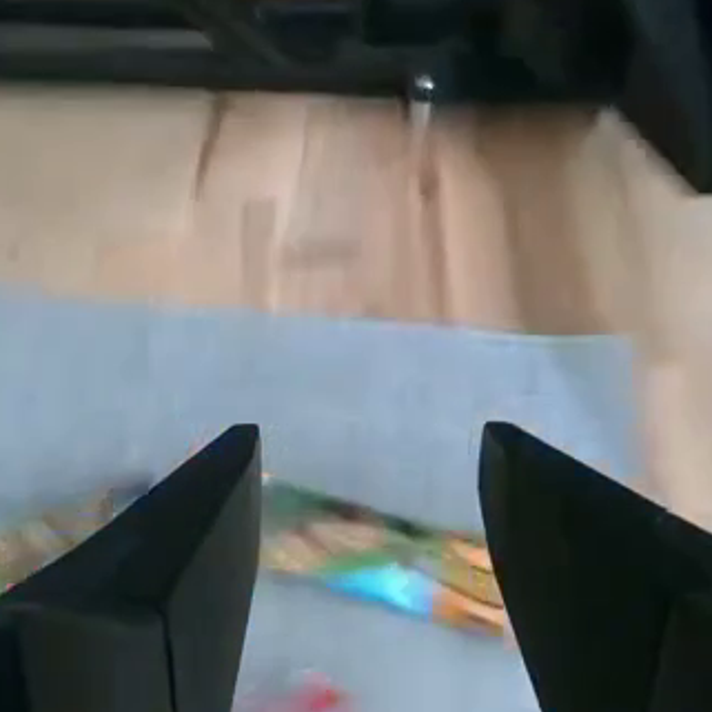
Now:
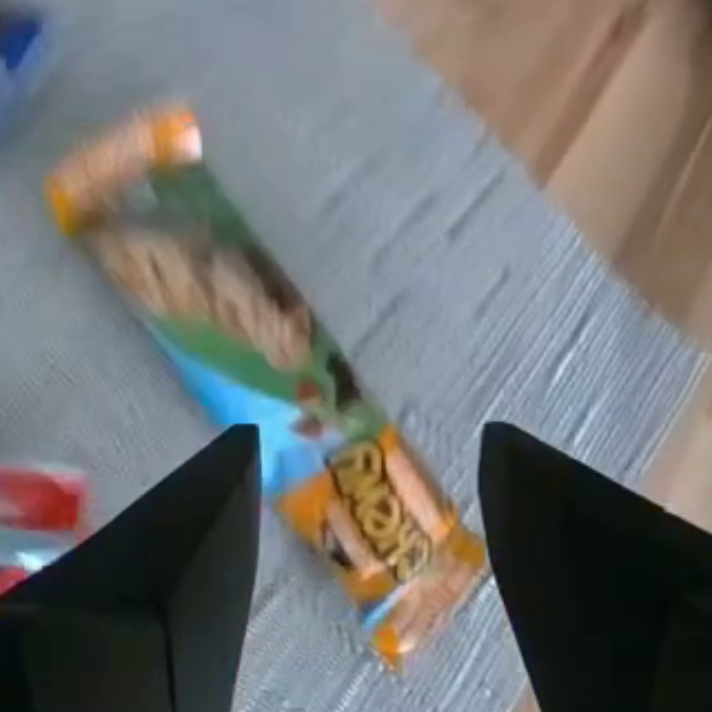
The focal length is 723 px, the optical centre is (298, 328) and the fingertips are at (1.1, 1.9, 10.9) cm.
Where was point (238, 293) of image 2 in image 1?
[335, 535]
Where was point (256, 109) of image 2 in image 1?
[276, 423]
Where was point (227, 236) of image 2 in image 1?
[310, 510]
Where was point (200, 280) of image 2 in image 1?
[309, 539]
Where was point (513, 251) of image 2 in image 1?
[463, 374]
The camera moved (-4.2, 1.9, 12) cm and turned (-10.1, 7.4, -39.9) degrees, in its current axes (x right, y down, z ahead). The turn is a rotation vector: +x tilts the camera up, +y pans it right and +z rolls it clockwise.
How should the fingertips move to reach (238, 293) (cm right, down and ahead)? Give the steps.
Same point in image 1: (335, 535)
Lens distortion: small
Corrected for the turn = (335, 535) rotated by (10.1, -7.4, 39.9) degrees = (152, 359)
Parallax in x = 152 - 238 = -86 px
Pixels from centre = 152 - 298 = -146 px
Depth = (focal length · move right - pixels from centre · move ahead) / parallax = (723 · (-4.2) - (-146) · 12) / (-86) = (-3036.6 - (-1752)) / (-86) = -1284.6 / (-86) = 14.9 cm
Right of the camera = (x - centre x) · depth / focal length = (238 - 298) · 14.9 / 723 = -1.2 cm
Down from the camera = (y - centre y) · depth / focal length = (293 - 328) · 14.9 / 723 = -0.7 cm
Offset = (right, down, depth) - fingertips = (-1.2, -0.7, 14.9) - (1.1, 1.9, 10.9) = (-2.3, -2.6, 4.0) cm
Between the fingers? no
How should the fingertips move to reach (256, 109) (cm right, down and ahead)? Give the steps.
Same point in image 1: (276, 423)
Lens distortion: small
Corrected for the turn = (276, 423) rotated by (10.1, -7.4, 39.9) degrees = (175, 237)
Parallax in y = 237 - 109 = 128 px
Pixels from centre = 237 - 328 = -91 px
Depth = (focal length · move down - pixels from centre · move ahead) / parallax = (723 · 1.9 - (-91) · 12) / 128 = (1373.7 - (-1092)) / 128 = 2465.7 / 128 = 19.3 cm
Right of the camera = (x - centre x) · depth / focal length = (256 - 298) · 19.3 / 723 = -1.1 cm
Down from the camera = (y - centre y) · depth / focal length = (109 - 328) · 19.3 / 723 = -5.8 cm
Offset = (right, down, depth) - fingertips = (-1.1, -5.8, 19.3) - (1.1, 1.9, 10.9) = (-2.2, -7.7, 8.4) cm
Between the fingers? no
